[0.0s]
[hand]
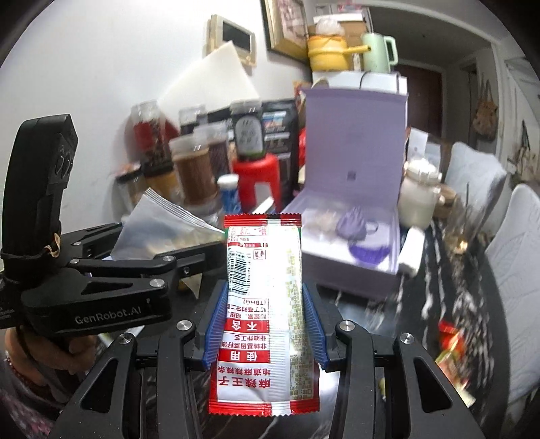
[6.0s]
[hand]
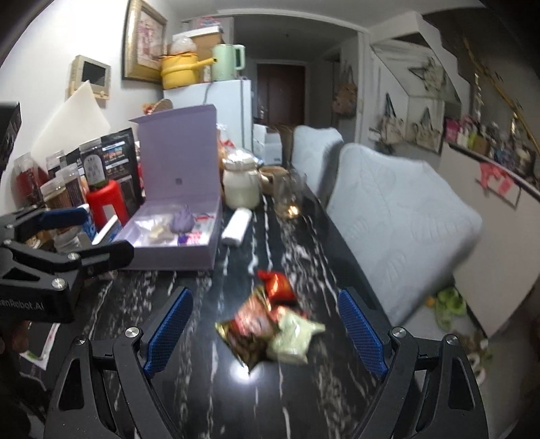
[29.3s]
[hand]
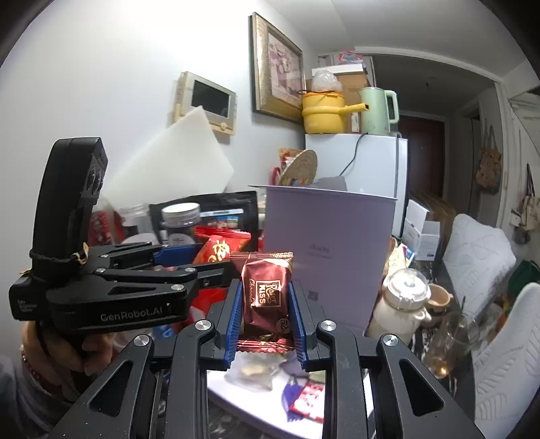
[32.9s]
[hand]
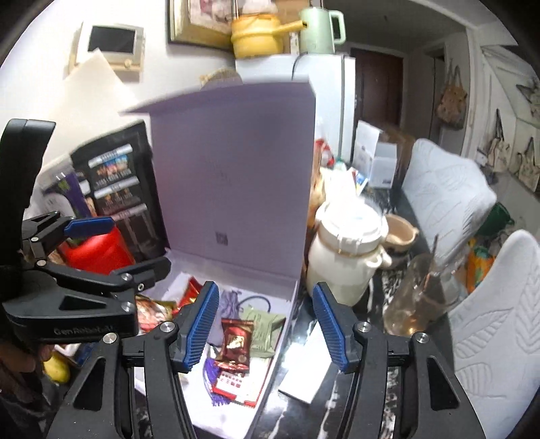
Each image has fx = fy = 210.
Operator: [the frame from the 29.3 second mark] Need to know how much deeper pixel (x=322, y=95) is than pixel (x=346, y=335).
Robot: About 704 millimeters.
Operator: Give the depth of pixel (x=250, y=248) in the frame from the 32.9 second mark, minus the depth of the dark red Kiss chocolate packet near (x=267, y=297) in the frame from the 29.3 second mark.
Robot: 155 millimeters.
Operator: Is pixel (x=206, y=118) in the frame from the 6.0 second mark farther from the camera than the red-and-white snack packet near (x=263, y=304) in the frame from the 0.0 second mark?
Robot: Yep.
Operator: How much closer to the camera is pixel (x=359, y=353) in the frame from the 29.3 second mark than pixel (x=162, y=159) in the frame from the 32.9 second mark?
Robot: 184 millimeters.
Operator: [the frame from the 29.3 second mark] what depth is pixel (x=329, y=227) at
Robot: About 313 millimeters.
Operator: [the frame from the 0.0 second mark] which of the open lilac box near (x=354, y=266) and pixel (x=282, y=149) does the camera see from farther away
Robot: Pixel (x=282, y=149).
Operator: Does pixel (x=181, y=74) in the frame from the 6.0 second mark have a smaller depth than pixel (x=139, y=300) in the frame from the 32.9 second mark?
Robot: Nope.
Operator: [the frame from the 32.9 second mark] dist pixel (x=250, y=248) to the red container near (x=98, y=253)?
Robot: About 212 millimeters.
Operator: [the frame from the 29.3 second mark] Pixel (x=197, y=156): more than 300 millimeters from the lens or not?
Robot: Yep.
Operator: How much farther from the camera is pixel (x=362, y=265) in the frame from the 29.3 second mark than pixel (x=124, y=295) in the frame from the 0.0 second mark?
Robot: 229 millimeters.
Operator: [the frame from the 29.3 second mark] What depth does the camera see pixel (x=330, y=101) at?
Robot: About 778 millimeters.
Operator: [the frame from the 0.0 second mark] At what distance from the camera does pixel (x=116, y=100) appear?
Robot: About 267 millimeters.
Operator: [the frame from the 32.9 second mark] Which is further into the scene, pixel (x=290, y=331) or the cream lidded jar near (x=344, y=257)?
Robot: Pixel (x=290, y=331).
